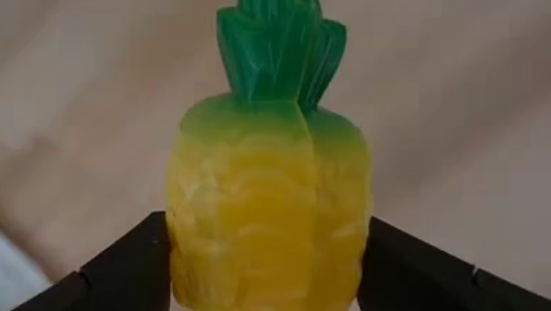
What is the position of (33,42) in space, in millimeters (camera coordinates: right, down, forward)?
(-79, -37, 139)

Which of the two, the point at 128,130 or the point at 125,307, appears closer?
the point at 125,307

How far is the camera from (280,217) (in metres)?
0.08

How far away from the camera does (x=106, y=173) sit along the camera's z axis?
6.51 inches

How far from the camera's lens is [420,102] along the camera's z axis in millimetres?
172

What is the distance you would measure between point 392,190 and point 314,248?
0.11m

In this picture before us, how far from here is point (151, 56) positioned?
0.485ft

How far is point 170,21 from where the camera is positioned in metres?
0.14

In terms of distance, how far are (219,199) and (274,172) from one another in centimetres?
1.1

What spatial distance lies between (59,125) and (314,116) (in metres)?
0.11

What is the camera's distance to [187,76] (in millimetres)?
153

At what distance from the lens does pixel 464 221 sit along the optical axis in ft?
0.67

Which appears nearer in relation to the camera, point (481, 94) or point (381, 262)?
point (381, 262)

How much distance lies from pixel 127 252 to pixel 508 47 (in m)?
0.15

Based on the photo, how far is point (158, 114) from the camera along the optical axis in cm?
15.8

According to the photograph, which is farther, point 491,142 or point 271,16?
point 491,142

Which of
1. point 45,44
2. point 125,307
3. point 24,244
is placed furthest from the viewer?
point 24,244

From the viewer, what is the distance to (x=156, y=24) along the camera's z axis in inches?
5.64

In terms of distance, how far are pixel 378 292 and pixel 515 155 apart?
0.411ft

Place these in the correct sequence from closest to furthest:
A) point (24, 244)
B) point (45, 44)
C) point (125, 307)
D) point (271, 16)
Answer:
1. point (125, 307)
2. point (271, 16)
3. point (45, 44)
4. point (24, 244)

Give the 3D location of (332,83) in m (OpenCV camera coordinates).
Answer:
(0.019, -0.025, 0.163)

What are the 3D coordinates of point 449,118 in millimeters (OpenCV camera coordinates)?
(64, -14, 177)

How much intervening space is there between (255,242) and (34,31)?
0.11m
